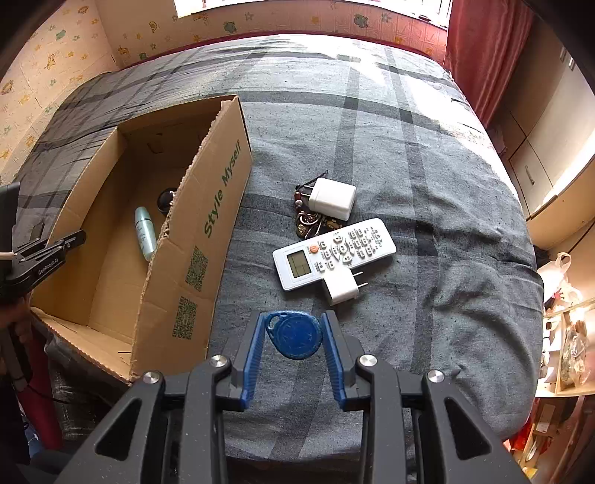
1. Tell me the depth offset from the point at (193, 238) to the bed at (428, 186).
About 10.7 cm.
2. Judging by depth only, is the point at (136, 105) nearer to the viewer than the point at (294, 367)?
No.
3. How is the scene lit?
Bright daylight from a window
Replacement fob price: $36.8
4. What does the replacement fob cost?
$36.8
5. Quick one: the blue teardrop key fob at (296, 333) nearer the lens than the white remote control at (335, 253)?
Yes.
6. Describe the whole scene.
A gripper holds a blue key fob above a bed with a grey plaid cover. On the bed are a white remote control, two white plug adapters, a beaded item and an open cardboard box with a pale blue tube and a dark object inside. A window, a red curtain and patterned wallpaper are in the background, with shelves on the right.
7. What depth would a depth sensor at the camera report for the white plug adapter at (344, 289)?
About 21.9 cm.
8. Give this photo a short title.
Gripper Holding a Blue Fob Over a Bed
